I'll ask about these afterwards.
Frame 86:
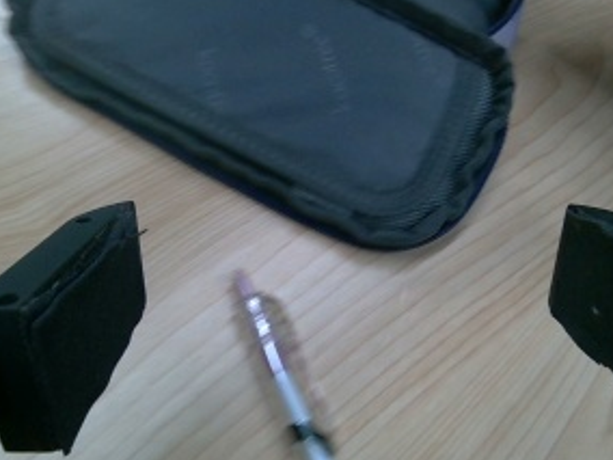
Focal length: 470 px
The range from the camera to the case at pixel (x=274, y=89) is 19.5 cm.
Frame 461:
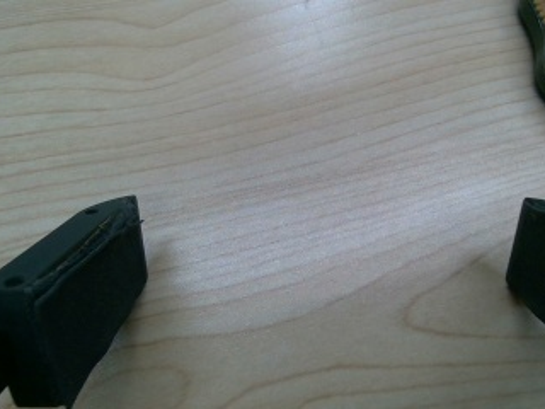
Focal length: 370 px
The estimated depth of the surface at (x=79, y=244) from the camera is 6.8 cm.
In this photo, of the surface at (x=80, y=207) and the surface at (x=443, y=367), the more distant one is the surface at (x=80, y=207).
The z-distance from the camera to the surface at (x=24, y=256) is 6.4 cm.
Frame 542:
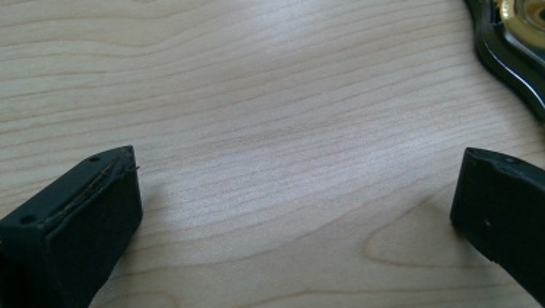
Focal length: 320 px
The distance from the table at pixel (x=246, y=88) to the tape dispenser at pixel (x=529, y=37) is 9.9 cm.
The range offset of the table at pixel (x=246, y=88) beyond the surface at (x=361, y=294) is 2.7 cm.
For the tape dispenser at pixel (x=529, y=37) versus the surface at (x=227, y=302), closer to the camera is the surface at (x=227, y=302).
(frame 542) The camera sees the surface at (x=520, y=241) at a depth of 6.3 cm.
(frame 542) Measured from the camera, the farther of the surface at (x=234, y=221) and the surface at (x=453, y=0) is the surface at (x=453, y=0).
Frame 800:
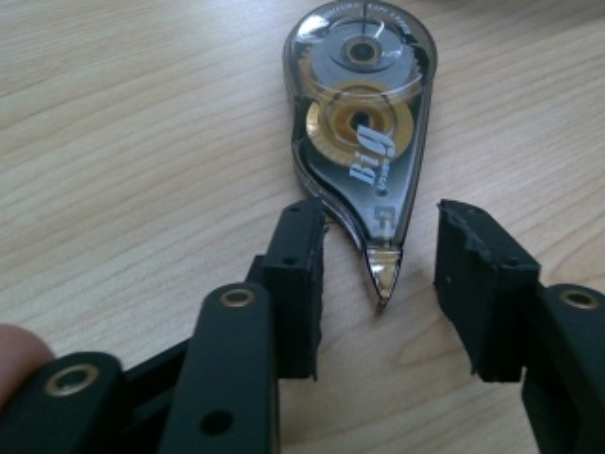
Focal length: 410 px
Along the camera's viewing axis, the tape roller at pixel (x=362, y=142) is 11.3 cm out.
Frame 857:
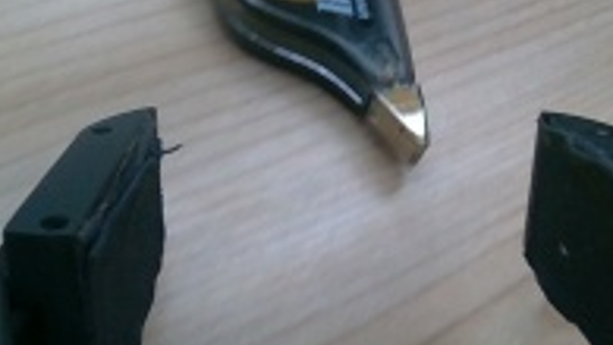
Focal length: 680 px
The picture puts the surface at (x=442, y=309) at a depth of 12.3 cm.
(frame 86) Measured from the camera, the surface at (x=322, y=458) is 14.3 cm away.
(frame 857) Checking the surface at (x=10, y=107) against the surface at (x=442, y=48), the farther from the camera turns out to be the surface at (x=442, y=48).
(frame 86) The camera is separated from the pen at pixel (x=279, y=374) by 15.5 cm.
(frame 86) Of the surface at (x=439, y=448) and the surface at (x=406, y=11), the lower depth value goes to the surface at (x=439, y=448).
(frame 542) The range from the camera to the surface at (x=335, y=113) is 11.1 cm.
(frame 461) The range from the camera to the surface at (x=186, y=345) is 9.1 cm.
